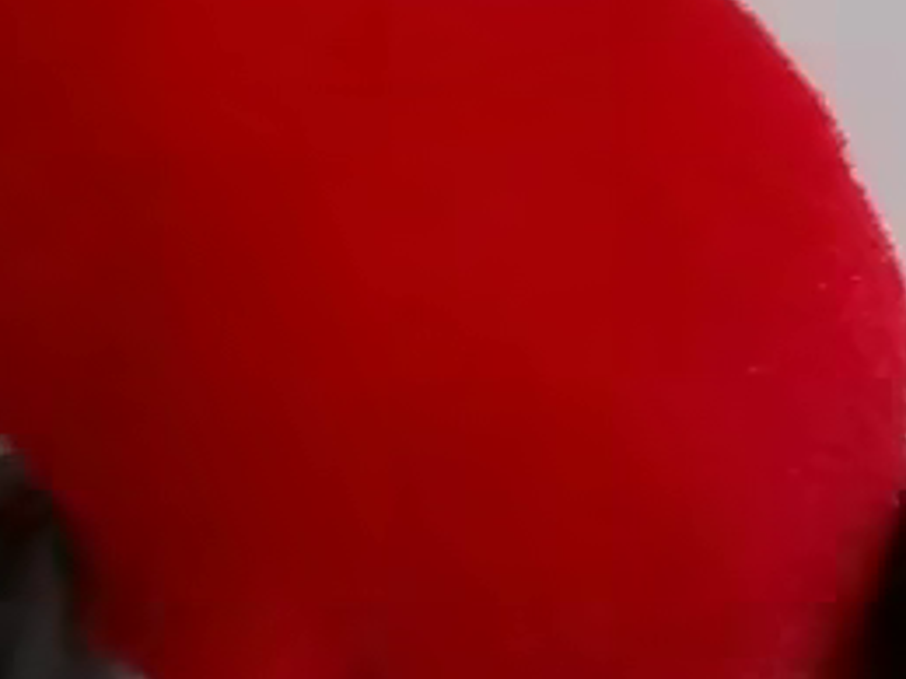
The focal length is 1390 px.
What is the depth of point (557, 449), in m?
0.07
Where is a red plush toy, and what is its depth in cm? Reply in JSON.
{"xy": [414, 278], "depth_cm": 7.4}
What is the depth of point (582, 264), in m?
0.08
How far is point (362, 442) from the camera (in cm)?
7.3
